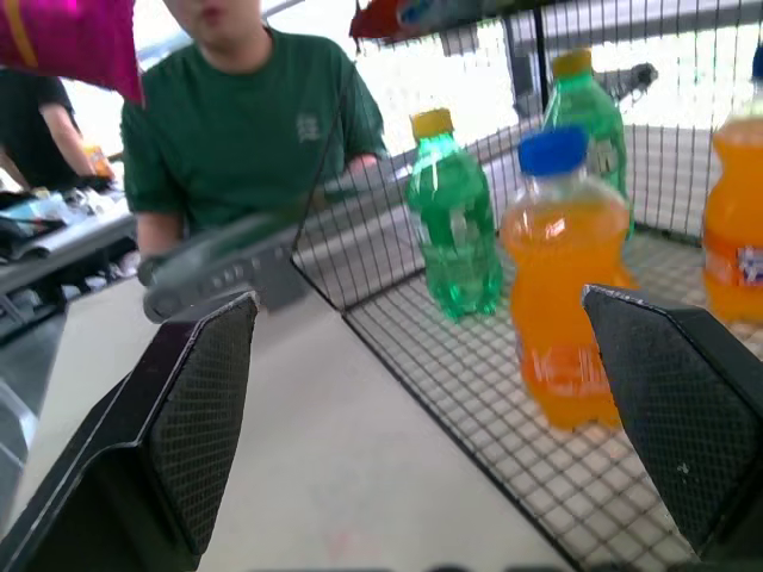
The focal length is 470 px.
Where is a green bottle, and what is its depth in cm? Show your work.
Pixel: (448, 193)
Edges: (433, 111), (467, 313)
Size in pixels = sqrt((467 - 433)^2 + (313 - 111)^2) = 205 px
True size: about 15.3 cm
Distance from the camera = focal length * true size / size in pixels = 470 * 15.3 / 205 = 35.1 cm
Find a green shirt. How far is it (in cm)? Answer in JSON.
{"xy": [223, 148], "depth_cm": 83.2}
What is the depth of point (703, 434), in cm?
6.6
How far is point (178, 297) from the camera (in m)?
0.410
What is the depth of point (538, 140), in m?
0.206
